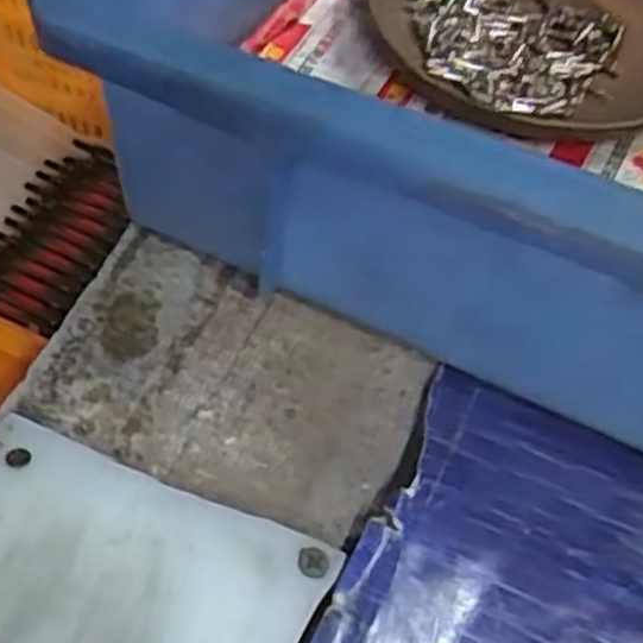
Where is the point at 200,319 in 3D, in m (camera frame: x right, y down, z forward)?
(-0.035, 0.000, 0.264)

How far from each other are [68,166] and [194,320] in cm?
56.7

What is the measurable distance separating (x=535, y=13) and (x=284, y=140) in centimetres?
17.8

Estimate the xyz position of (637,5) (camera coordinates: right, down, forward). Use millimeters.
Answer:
(107, -107, 357)

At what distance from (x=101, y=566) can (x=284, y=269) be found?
0.095 meters

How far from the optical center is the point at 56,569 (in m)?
0.206

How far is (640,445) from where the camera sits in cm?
24.7

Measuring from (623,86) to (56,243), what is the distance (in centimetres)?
50.6

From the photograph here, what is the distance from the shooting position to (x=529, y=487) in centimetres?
24.2

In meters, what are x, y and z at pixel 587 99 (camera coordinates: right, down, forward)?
(0.082, -0.069, 0.321)

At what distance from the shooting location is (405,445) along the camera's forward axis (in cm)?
24.7

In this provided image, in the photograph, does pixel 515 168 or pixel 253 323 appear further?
pixel 253 323

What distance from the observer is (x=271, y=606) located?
0.206 meters

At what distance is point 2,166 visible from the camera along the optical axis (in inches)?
31.13

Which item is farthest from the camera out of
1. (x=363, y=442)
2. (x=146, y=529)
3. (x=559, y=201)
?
(x=363, y=442)

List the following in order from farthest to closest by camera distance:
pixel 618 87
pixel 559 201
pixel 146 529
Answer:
pixel 618 87 → pixel 146 529 → pixel 559 201

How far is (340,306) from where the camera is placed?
26.1cm

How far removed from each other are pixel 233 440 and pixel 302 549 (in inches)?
1.51

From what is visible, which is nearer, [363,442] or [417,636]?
[417,636]

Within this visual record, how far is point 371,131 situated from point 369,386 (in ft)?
0.268

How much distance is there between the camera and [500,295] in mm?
224

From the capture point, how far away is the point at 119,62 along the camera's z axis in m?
0.208

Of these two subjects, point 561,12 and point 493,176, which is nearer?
point 493,176
